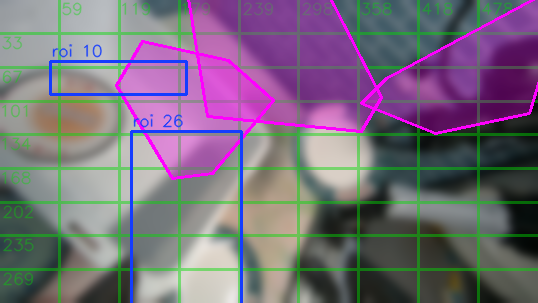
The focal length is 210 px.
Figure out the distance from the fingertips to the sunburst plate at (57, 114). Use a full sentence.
Measured from the fingertips, the sunburst plate at (57, 114) is 43.2 cm away.

